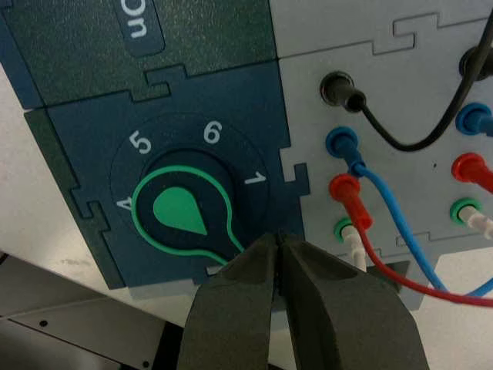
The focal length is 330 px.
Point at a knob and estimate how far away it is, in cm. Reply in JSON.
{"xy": [177, 210], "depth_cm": 13.2}
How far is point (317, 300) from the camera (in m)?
0.079
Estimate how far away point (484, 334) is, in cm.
31.7
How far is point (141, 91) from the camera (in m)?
0.134
